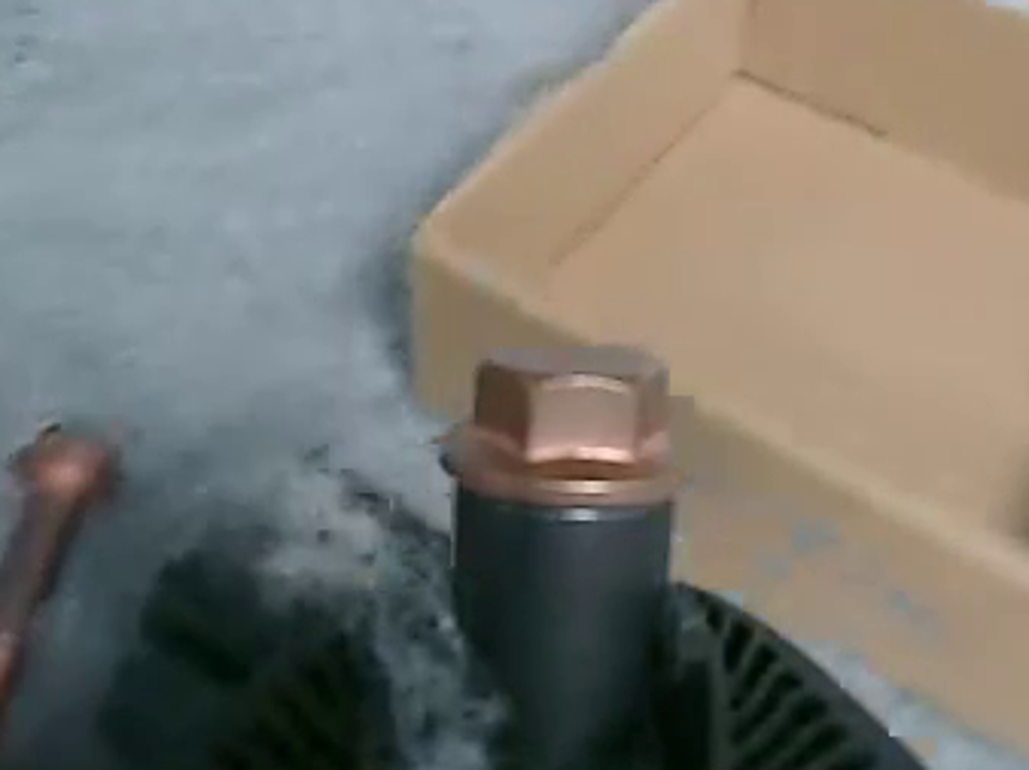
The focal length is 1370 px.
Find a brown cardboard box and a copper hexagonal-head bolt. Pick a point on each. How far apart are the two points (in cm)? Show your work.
Brown cardboard box: at (957, 269), depth ≈ 34.7 cm
Copper hexagonal-head bolt: at (573, 424), depth ≈ 11.2 cm
Offset across the image ≈ 9.1 cm
Depth offset = 34.7 - 11.2 = 23.5 cm
Distance = √(offset across the image² + depth offset²) = √(9.1² + 23.5²) = 25.2 cm
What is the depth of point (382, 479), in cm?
28.8
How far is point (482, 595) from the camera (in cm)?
11.3
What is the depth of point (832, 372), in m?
0.32
